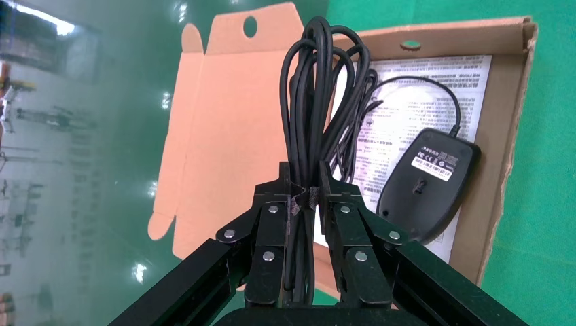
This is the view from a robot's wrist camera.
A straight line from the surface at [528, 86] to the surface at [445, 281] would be 236 mm long.
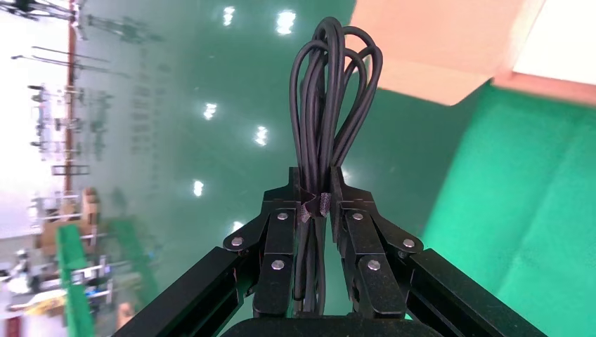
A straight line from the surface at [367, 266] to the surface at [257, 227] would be 43 mm long.
